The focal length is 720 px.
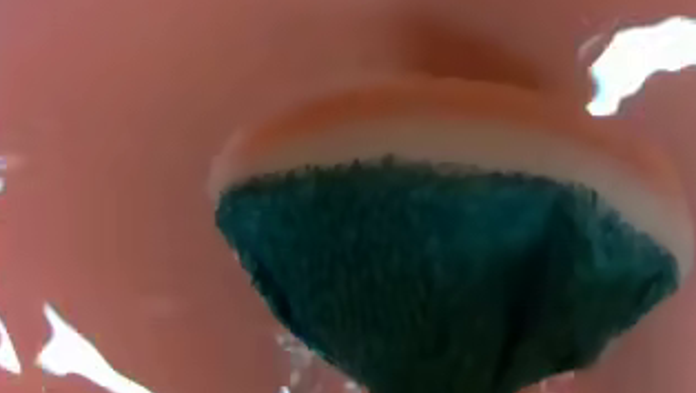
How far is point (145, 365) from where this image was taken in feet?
0.471

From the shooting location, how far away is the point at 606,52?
114 mm

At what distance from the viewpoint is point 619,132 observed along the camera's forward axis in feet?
0.385

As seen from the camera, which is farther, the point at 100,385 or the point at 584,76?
the point at 100,385

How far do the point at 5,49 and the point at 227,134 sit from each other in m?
0.040

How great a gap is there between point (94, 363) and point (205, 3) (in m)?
0.072

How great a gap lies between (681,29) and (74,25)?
10.1 cm

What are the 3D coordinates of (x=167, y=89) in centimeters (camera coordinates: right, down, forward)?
(-3.0, -1.8, 12.7)

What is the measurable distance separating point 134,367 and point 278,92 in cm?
6.1

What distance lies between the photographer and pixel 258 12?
0.121m

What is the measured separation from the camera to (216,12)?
122mm

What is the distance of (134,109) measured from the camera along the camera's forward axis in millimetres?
129

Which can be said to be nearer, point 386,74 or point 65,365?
point 386,74

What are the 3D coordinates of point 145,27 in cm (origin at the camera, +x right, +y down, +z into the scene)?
(-3.4, -2.8, 12.4)

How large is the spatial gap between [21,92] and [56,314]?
0.137 feet

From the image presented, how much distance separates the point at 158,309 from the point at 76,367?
21 mm

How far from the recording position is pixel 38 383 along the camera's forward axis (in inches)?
5.81

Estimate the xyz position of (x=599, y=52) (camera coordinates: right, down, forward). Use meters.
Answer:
(0.042, -0.024, 0.115)

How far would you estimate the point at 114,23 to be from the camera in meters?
0.125

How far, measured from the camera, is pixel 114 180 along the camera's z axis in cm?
13.3

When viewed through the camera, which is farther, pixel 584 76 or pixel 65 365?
pixel 65 365
